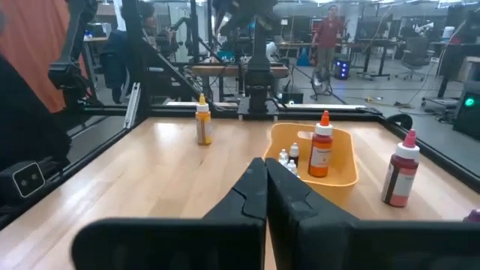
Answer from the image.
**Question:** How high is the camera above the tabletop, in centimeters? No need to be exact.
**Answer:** 24 cm

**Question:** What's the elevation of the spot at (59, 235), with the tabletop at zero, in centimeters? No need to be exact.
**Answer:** 0 cm

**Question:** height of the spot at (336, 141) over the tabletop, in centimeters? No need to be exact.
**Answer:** 6 cm

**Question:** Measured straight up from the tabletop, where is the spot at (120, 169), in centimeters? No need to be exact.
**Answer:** 0 cm

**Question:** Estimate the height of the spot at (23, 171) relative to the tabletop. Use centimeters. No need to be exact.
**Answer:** 5 cm

